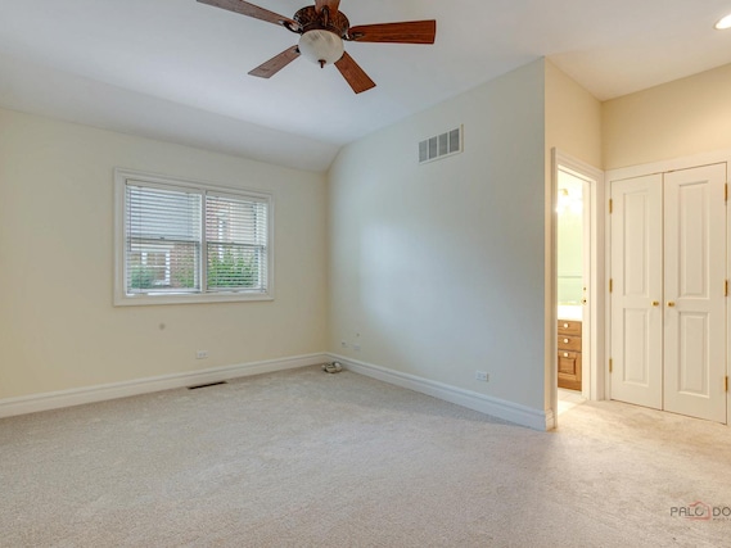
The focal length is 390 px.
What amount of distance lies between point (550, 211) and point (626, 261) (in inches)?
48.6

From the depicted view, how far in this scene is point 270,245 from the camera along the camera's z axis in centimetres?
517

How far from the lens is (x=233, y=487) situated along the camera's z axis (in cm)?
230

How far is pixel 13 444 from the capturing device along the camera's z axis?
294 cm

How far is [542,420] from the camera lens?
9.90ft

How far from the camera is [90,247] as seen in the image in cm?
396

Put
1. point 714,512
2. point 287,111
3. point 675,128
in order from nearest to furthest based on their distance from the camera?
point 714,512 < point 675,128 < point 287,111

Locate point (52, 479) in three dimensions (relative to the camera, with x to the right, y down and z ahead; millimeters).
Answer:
(-1887, 1241, 2430)

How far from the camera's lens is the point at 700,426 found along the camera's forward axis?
303 centimetres

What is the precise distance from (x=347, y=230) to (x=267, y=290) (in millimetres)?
1323

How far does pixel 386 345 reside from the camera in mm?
4572

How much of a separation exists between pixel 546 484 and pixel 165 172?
4569mm

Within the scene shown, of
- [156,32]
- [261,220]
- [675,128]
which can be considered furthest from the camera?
[261,220]

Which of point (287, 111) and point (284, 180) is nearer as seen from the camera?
point (287, 111)

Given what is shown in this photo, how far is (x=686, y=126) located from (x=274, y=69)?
3469 mm

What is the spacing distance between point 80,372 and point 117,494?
2166 millimetres

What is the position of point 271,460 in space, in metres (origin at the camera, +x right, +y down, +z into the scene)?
(-0.63, 1.25, 2.64)

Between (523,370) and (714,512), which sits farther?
(523,370)

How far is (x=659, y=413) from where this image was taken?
132 inches

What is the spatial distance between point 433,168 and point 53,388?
4.23m

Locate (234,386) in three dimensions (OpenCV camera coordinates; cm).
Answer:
(-146, 126, 440)

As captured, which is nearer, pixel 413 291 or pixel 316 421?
pixel 316 421

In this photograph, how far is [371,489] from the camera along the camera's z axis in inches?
87.9
